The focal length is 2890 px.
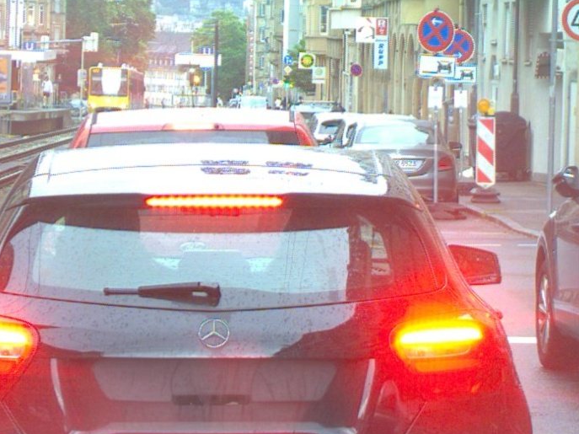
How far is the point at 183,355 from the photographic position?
760 centimetres

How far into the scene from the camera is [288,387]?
7.58 meters

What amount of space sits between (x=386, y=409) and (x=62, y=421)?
850 mm

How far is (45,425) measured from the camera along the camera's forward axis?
7.58 m

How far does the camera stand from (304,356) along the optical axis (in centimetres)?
759

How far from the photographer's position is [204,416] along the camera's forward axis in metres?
7.56

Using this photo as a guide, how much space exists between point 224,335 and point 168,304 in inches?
6.9

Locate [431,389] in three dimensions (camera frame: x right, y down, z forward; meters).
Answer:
(0.37, 0.45, 7.59)

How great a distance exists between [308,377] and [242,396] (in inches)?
7.3

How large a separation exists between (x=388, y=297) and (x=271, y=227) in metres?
0.39

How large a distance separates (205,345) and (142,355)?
0.18 metres

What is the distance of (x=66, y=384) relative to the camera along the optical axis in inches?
299

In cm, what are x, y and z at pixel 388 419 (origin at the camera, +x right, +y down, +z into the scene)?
(25, 51, 739)

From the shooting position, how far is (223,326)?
7569 millimetres

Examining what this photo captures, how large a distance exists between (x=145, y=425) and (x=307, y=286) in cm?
56

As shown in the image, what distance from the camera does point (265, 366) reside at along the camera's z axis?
24.9ft

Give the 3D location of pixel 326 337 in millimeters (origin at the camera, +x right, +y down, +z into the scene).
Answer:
(98, 314, 7584)

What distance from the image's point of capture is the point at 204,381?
759 centimetres
